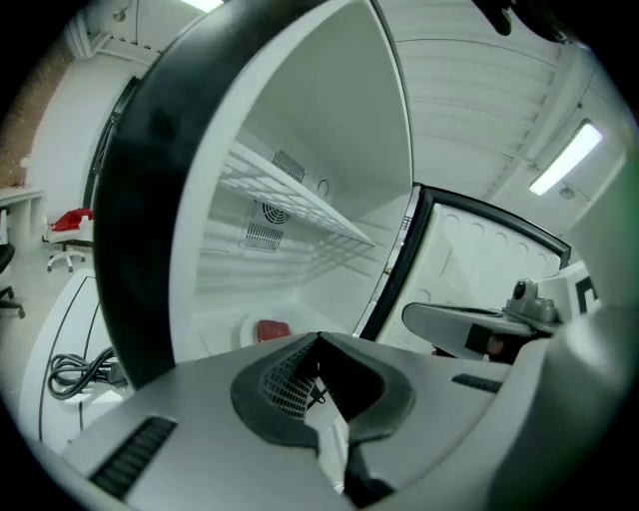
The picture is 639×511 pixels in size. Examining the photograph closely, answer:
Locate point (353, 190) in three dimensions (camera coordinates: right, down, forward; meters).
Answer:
(0.099, -0.186, 0.389)

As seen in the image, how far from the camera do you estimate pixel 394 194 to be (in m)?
0.333

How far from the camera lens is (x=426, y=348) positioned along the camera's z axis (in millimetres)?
269

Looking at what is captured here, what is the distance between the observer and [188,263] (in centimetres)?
3.9

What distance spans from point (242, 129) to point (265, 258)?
253mm

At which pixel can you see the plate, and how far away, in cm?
(248, 328), 27.4 cm

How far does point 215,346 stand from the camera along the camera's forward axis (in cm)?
20.0

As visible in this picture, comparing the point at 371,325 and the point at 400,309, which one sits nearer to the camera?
the point at 400,309

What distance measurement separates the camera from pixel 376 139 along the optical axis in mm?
192

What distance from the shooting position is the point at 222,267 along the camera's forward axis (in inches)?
9.95

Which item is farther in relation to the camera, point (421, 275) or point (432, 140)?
point (421, 275)

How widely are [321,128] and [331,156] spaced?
0.087 m

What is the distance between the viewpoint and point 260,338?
248mm

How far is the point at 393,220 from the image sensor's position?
0.339 m

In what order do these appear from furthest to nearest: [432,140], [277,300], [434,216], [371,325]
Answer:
1. [277,300]
2. [371,325]
3. [434,216]
4. [432,140]

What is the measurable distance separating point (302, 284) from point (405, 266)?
0.296m

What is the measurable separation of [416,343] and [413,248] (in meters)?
0.221

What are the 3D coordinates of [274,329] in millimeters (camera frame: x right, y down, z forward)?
(-86, 143, 278)
